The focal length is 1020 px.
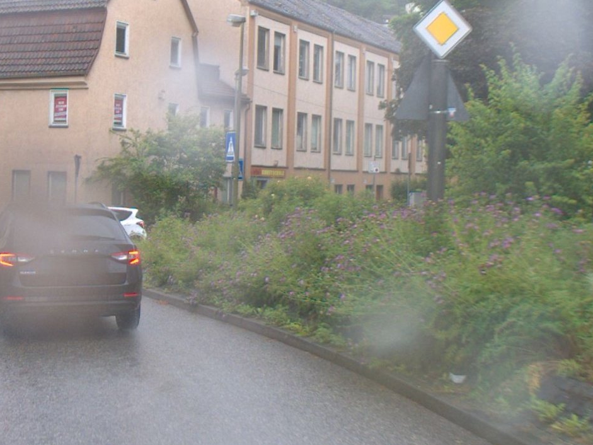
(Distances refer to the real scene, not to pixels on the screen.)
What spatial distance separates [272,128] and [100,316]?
4186cm

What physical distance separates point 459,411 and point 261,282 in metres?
5.71

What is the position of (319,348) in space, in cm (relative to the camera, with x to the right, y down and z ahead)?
(22, 117, 1008)

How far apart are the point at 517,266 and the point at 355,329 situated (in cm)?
343

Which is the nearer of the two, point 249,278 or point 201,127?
point 249,278

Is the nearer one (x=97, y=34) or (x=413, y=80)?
(x=413, y=80)

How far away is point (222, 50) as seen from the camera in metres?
49.8

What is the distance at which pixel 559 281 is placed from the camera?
7.22 metres

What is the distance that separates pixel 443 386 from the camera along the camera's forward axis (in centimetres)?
765

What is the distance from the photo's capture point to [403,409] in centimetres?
732

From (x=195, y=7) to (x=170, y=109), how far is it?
1050 centimetres

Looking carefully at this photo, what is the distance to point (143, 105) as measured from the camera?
41208mm

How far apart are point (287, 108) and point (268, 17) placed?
4.85 m

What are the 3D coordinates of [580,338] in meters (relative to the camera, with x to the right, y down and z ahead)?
(1.87, 0.73, 6.98)

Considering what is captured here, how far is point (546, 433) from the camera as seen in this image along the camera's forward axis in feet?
20.5

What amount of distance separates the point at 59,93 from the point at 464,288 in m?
32.9

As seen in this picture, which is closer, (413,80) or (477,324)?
(477,324)

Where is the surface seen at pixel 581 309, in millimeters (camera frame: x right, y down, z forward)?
(1866, 546, 6936)

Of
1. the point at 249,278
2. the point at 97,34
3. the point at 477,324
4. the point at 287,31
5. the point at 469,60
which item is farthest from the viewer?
the point at 287,31

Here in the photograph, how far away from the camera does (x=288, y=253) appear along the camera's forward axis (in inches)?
469

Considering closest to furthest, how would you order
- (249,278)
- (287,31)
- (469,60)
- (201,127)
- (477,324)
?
(477,324)
(249,278)
(469,60)
(201,127)
(287,31)

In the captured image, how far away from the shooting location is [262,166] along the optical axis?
50850mm

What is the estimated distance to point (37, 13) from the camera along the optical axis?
131 ft
